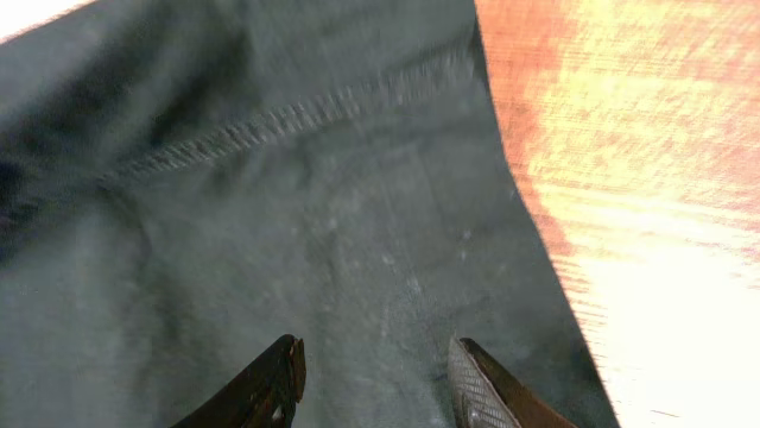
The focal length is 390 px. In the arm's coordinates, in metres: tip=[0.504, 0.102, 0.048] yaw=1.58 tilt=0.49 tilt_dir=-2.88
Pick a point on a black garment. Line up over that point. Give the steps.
Black garment: at (259, 192)
Going straight down, the gripper lands at: (396, 307)
Error right in the picture ~ -0.059 m
Error up in the picture ~ 0.048 m
Picture right, in the arm's axes = (cos(yaw), sin(yaw)) = (cos(1.58), sin(1.58)) = (-0.009, 1.000)
Picture up, in the arm's axes = (-sin(yaw), cos(yaw)) = (-1.000, -0.009)
Move = error right * picture right + error up * picture up = -0.059 * (-0.009, 1.000) + 0.048 * (-1.000, -0.009) = (-0.047, -0.059) m
New position = tip + move = (0.504, 0.102) + (-0.047, -0.059) = (0.457, 0.043) m
Length of the move = sqrt((-0.047)**2 + (-0.059)**2) = 0.075 m
Lined up before the move (within 0.02 m)? 0.075 >= 0.02, so no
